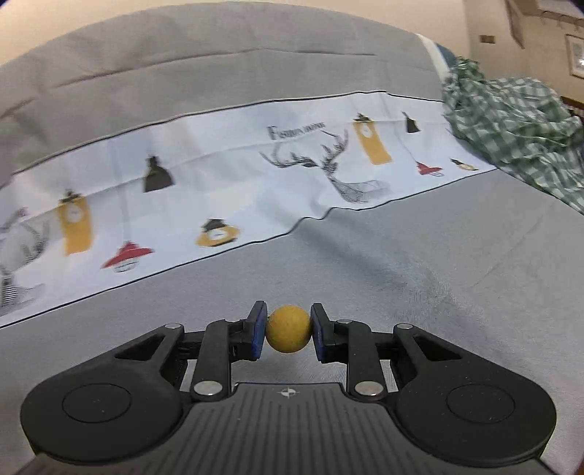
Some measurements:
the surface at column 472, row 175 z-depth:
0.521 m
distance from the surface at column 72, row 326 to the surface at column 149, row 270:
0.126 m
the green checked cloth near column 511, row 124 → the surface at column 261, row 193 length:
0.729 m
